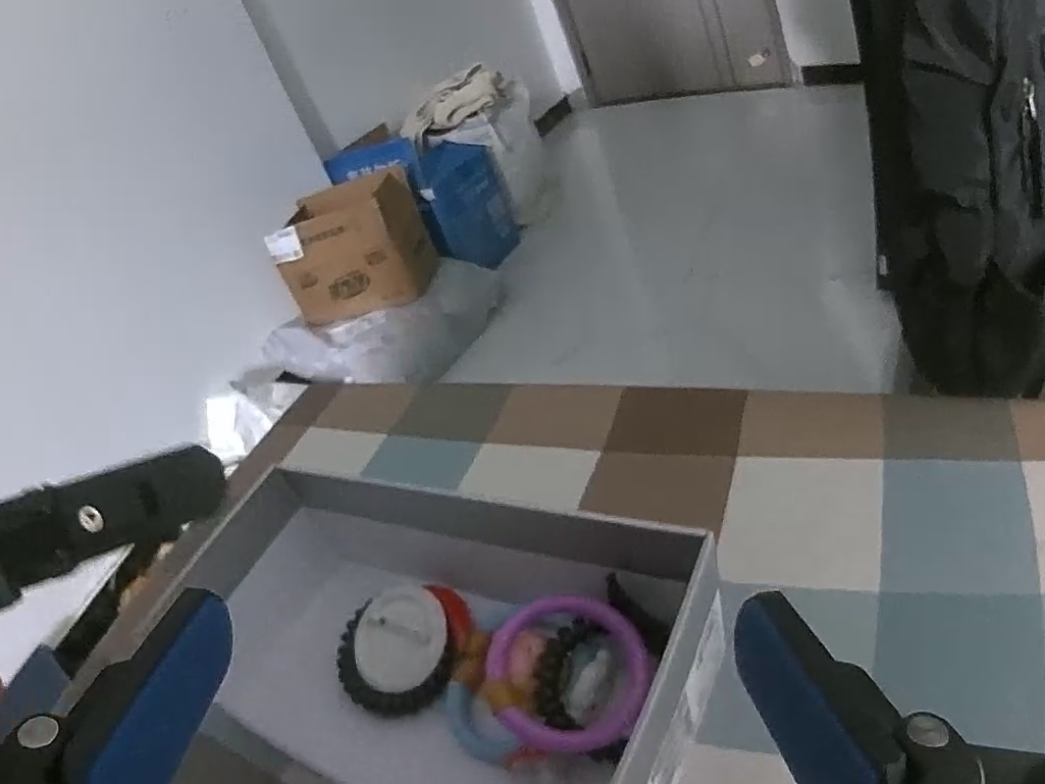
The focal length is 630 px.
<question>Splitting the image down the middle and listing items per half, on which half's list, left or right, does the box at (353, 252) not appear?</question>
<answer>Right</answer>
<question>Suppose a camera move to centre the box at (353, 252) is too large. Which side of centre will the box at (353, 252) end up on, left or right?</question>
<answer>Right</answer>
